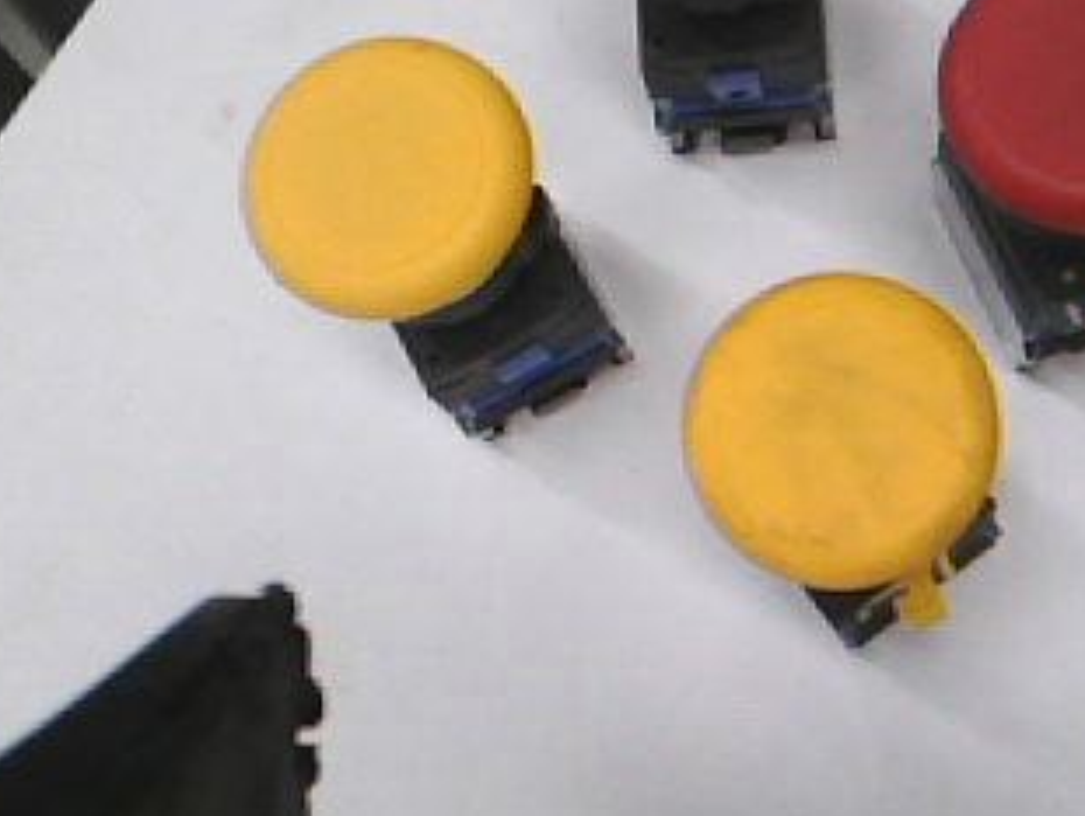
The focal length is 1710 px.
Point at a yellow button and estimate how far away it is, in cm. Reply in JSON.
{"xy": [386, 187], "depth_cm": 21.9}
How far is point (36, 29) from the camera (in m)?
0.802
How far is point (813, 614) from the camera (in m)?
0.272
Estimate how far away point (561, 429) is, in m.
0.286
